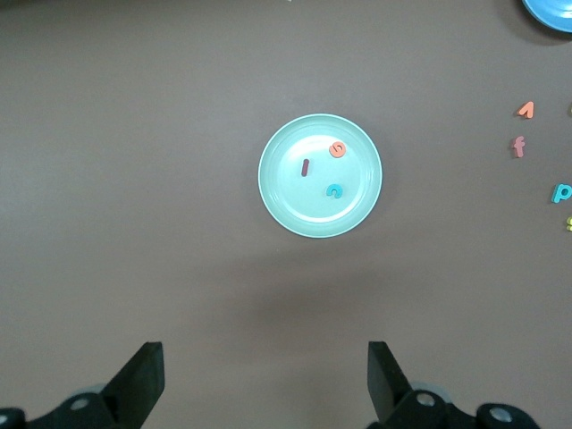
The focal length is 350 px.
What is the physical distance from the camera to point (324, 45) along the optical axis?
0.548 m

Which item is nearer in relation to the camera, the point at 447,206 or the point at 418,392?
the point at 418,392

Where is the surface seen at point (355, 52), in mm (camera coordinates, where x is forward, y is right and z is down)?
(548, 106, -264)

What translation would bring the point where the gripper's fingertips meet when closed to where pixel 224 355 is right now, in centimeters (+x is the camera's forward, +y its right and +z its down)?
(45.8, -10.5, 18.5)

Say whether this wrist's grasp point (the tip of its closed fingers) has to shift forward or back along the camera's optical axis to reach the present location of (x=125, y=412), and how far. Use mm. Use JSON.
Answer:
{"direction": "back", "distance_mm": 48}

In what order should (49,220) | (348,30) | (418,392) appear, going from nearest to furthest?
1. (418,392)
2. (348,30)
3. (49,220)

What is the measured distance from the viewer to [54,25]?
0.554 meters

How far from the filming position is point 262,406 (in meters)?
0.634

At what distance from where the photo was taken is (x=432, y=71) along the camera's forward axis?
549 mm

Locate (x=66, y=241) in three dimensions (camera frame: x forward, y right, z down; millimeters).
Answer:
(602, -389, 41)

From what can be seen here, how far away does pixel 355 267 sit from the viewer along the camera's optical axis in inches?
23.44

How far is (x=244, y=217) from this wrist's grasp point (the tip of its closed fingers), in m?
0.434

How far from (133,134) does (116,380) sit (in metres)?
0.535

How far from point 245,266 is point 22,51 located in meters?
0.506

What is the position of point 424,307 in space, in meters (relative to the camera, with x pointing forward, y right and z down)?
(0.602, 0.236, 0.155)

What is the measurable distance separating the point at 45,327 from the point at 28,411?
0.171 meters

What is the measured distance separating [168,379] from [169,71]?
539 mm

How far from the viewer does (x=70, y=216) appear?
23.44 inches

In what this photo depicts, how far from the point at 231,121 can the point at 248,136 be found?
38 millimetres

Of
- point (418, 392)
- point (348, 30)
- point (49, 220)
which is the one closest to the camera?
point (418, 392)

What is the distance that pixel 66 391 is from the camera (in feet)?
2.099

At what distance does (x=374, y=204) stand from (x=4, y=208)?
2.070ft

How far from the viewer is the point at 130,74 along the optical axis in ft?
1.841

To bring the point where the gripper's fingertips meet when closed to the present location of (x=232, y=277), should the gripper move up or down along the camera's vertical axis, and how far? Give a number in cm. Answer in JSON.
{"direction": "down", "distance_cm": 4.0}

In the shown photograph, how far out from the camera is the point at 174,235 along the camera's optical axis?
59.5 centimetres

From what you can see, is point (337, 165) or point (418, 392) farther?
point (337, 165)

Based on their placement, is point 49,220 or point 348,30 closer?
point 348,30
